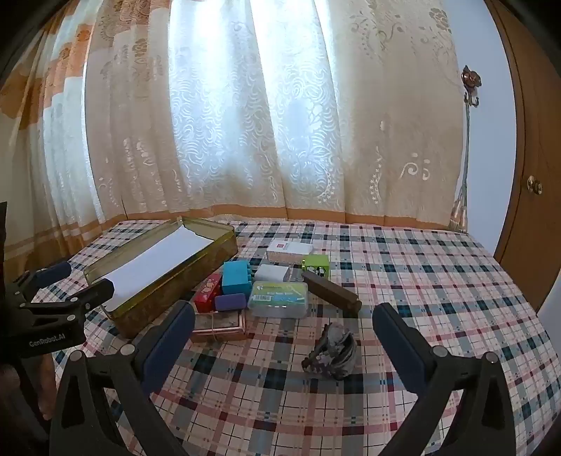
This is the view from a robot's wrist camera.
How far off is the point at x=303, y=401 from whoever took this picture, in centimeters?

16.9 centimeters

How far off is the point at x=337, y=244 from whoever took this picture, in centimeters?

44.0 centimeters

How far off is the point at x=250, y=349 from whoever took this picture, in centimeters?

23.0 centimeters

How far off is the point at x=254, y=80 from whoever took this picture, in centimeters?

37.2 centimeters

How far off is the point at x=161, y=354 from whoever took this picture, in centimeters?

6.3 centimeters

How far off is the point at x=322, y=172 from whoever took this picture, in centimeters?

46.9 centimeters

